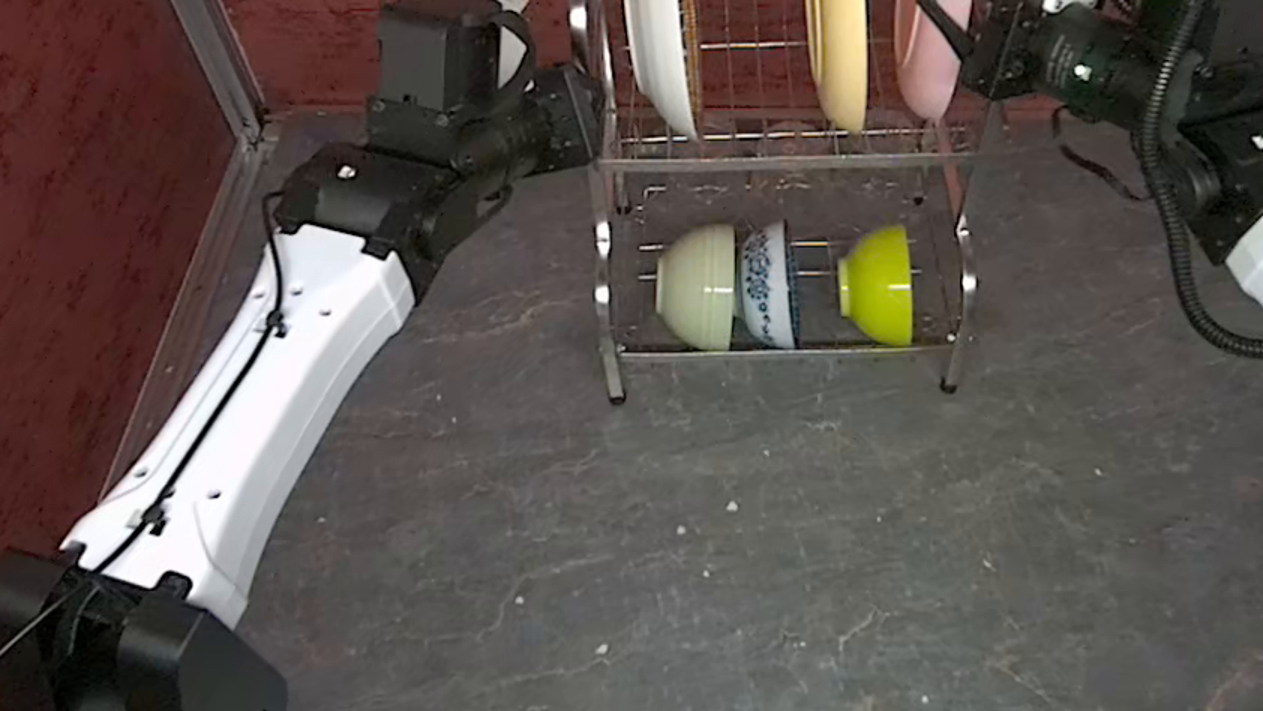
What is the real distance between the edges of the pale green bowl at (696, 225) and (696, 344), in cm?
10.1
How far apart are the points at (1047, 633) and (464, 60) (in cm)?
64.8
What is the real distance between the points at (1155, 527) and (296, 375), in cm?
74.3
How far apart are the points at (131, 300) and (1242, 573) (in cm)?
103.1
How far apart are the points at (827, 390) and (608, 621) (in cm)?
28.7
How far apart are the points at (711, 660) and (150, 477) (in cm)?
52.7
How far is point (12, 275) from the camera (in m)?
0.864
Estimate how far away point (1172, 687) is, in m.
0.852
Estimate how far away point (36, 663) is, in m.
0.418
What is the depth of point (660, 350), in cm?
95.4
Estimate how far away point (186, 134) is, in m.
1.153
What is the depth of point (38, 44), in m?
0.900
